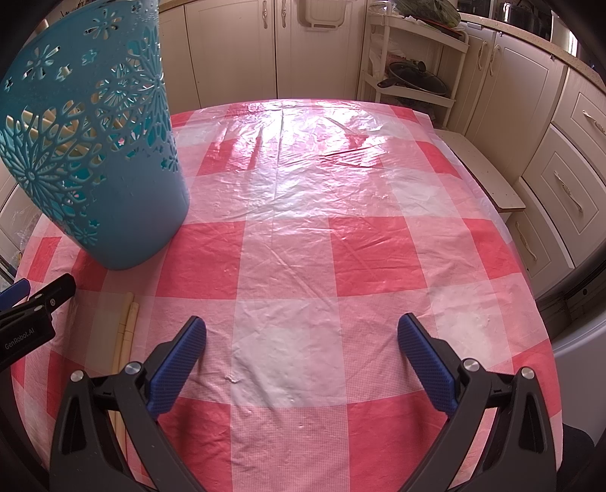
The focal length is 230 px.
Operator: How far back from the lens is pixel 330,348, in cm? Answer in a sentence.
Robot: Pixel 330,348 has a depth from the camera of 10.7 centimetres.
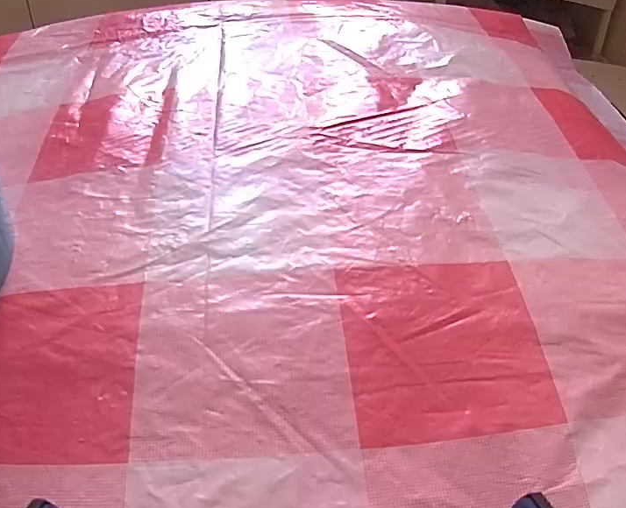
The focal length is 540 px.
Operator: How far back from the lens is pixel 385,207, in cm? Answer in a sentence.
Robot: Pixel 385,207 has a depth from the camera of 17.6 centimetres.
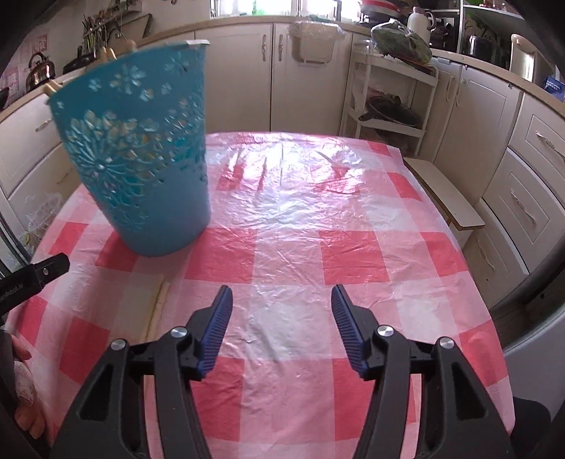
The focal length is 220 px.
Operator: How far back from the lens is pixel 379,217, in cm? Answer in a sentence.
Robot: Pixel 379,217 has a depth from the camera of 20.7 centimetres.
